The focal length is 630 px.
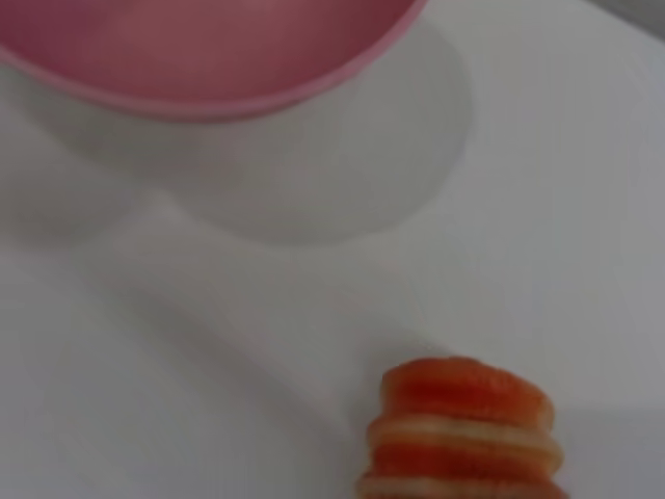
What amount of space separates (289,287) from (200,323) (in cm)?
4.0

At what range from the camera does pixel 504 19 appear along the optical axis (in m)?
0.349

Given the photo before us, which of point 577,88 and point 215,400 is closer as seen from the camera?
point 215,400

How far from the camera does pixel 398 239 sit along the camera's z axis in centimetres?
28.3

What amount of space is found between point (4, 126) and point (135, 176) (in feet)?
0.206

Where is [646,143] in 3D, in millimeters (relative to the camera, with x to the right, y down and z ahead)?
(155, -54, 320)

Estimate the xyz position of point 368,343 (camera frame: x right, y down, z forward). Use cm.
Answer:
(1.2, 3.8, 25.9)

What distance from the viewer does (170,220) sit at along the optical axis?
278mm

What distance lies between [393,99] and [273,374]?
0.154 meters

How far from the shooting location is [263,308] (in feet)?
0.859

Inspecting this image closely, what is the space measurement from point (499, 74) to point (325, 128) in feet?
0.326

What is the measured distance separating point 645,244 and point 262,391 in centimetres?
18.7

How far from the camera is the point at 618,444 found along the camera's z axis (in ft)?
0.816

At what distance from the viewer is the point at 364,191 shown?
11.57 inches

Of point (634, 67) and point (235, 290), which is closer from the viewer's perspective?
point (235, 290)

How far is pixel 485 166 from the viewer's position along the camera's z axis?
30.6 centimetres

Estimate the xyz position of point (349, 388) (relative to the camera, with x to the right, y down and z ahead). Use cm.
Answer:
(0.4, 5.4, 24.8)

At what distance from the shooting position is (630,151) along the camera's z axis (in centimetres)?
31.7

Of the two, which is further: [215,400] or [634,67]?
[634,67]

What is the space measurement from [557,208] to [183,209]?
0.173m

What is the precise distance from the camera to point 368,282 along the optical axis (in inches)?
10.71
